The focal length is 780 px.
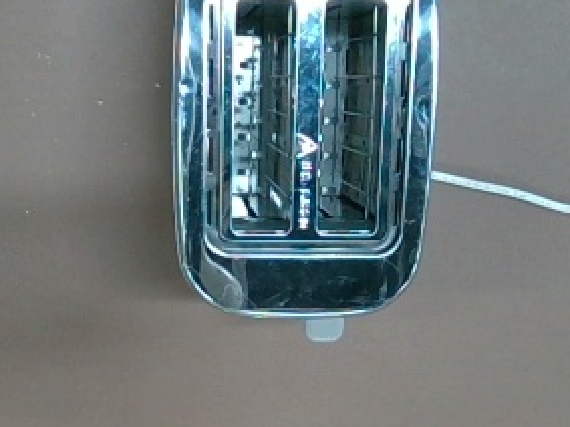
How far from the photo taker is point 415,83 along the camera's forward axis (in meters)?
0.47

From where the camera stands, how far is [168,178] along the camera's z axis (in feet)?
2.09

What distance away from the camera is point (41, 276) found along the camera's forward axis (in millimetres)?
638

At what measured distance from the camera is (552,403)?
0.71 metres

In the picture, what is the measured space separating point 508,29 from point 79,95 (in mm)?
347

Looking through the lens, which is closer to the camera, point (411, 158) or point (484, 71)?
point (411, 158)

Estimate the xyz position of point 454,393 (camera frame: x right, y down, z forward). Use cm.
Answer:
(14.6, 15.8, 69.7)

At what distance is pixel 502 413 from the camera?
70.5cm

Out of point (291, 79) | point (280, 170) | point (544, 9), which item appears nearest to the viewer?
point (291, 79)

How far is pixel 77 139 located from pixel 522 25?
1.208ft

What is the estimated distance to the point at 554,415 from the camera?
71.1 cm

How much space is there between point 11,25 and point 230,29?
24.6 cm

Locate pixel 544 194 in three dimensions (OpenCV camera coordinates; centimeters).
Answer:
(21.3, -1.5, 67.6)

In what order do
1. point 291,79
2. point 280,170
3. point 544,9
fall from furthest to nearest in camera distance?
1. point 544,9
2. point 280,170
3. point 291,79

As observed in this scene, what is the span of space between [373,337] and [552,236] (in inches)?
6.73

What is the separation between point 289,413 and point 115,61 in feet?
1.10

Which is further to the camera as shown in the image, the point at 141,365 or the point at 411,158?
the point at 141,365

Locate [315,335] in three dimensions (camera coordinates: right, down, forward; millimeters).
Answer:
(20, 86, 554)

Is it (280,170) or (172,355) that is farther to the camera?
(172,355)

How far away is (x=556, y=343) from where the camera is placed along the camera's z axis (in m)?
0.70

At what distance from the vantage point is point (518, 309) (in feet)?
2.27

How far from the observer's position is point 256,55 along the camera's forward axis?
0.55 meters

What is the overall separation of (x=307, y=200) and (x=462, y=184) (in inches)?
9.20
